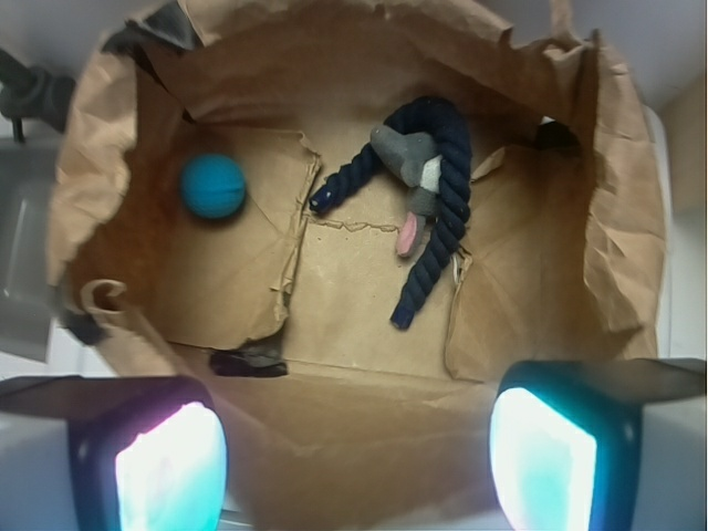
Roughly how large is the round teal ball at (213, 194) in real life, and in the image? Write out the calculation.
True size ≈ 3.9 cm
Edges: (213, 154), (213, 218)
Size in pixels = 218 - 154 = 64 px
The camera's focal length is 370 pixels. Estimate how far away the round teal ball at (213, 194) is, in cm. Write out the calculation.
Depth = focal length · true size / size in pixels = 370 · 3.9 / 64 = 22.5 cm
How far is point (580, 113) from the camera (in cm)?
14.9
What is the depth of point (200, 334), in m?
0.24
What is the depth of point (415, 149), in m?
0.21
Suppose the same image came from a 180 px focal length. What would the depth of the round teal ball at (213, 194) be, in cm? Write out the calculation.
Depth = focal length · true size / size in pixels = 180 · 3.9 / 64 = 11.0 cm
